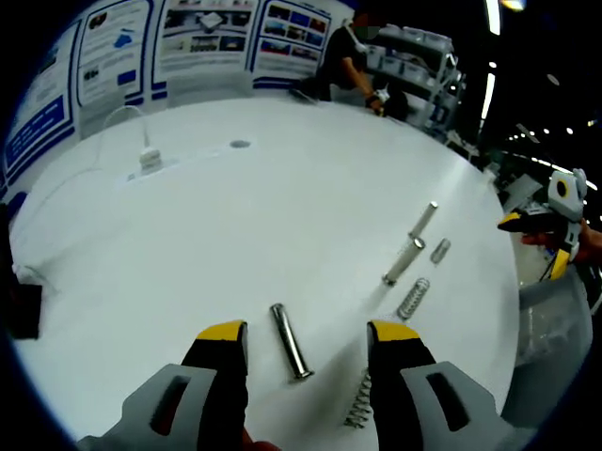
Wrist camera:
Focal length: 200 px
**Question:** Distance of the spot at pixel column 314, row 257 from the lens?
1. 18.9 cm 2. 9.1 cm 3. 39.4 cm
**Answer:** 1. 18.9 cm

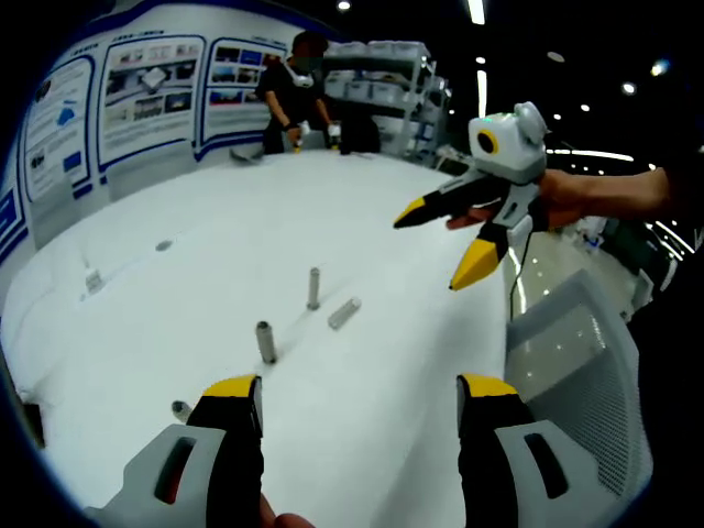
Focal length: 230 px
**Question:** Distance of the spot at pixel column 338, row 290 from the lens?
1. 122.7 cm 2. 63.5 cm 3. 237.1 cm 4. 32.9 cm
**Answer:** 4. 32.9 cm

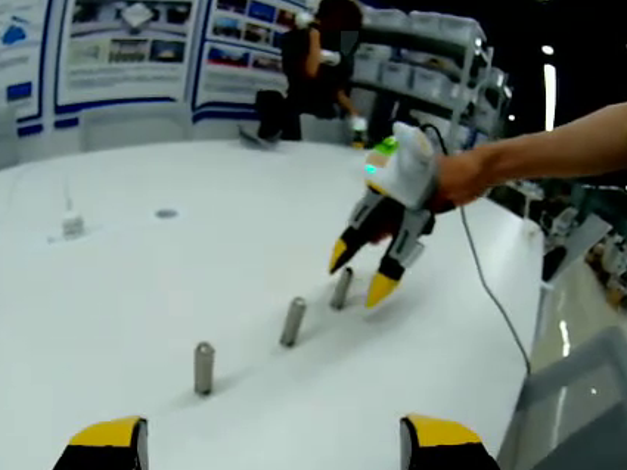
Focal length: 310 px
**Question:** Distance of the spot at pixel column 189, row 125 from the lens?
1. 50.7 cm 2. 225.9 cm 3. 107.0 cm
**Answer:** 3. 107.0 cm

